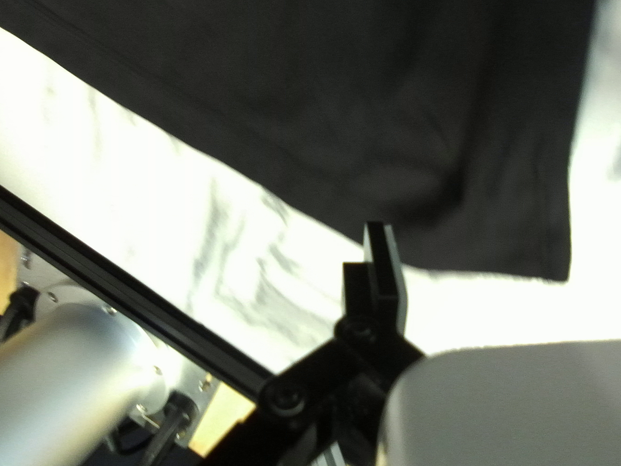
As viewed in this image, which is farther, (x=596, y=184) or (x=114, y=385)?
(x=114, y=385)

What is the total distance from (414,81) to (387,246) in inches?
3.75

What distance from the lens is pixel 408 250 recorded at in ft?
0.738

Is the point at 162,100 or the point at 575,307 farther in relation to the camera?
the point at 162,100

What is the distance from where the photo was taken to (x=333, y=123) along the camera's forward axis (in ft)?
0.697

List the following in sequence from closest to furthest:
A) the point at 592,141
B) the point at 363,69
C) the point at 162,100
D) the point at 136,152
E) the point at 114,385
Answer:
the point at 592,141 → the point at 363,69 → the point at 162,100 → the point at 136,152 → the point at 114,385

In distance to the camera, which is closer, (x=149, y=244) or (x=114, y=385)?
(x=149, y=244)

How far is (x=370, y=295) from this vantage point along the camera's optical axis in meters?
0.116

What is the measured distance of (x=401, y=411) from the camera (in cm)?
6.9

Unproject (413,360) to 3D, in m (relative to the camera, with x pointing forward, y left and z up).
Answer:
(0.088, -0.020, -0.024)

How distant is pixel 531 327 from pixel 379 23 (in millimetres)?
154

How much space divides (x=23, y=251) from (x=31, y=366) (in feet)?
0.368

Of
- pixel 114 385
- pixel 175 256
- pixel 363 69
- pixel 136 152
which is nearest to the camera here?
pixel 363 69

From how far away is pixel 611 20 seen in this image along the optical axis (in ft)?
0.518

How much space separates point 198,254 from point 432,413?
238 mm

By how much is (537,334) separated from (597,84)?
11.6 cm

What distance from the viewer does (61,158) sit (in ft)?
0.978

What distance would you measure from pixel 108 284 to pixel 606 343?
0.326 meters

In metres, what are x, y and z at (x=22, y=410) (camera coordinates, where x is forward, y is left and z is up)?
(0.270, 0.165, -0.102)

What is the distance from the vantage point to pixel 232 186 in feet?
0.835

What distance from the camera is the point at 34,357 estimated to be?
0.289 metres

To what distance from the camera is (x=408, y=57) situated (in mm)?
189

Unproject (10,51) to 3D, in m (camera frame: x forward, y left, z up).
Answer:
(0.275, 0.171, 0.103)
